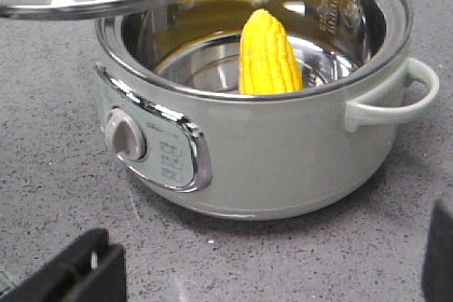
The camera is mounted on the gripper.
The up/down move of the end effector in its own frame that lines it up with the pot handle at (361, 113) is 4.6 cm down.
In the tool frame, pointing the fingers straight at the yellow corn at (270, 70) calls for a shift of 0.2 cm right and 4.0 cm down.
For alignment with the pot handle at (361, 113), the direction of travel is right.
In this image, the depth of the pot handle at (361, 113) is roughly 33.7 cm.
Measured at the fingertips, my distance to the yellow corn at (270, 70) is 30.3 cm.
